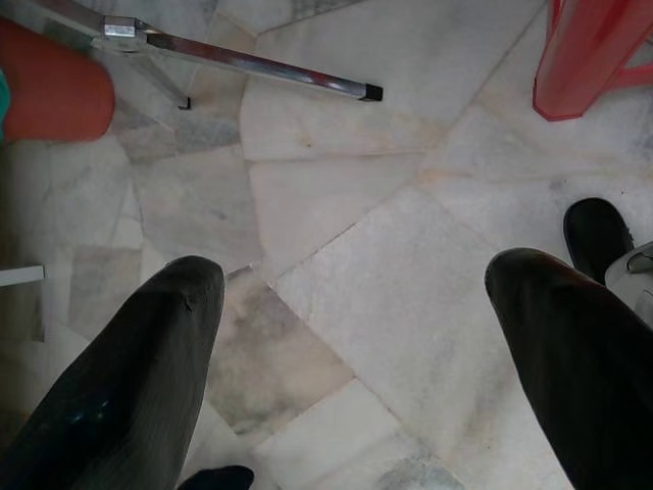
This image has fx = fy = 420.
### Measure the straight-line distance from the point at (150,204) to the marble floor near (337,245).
~44.2 cm

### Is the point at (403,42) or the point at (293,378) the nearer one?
the point at (403,42)

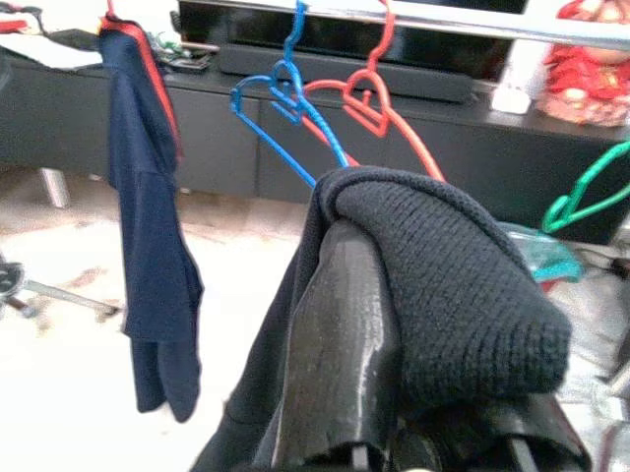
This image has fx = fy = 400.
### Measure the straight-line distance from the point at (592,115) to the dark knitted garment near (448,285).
~137.4 cm

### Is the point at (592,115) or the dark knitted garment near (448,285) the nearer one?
the dark knitted garment near (448,285)

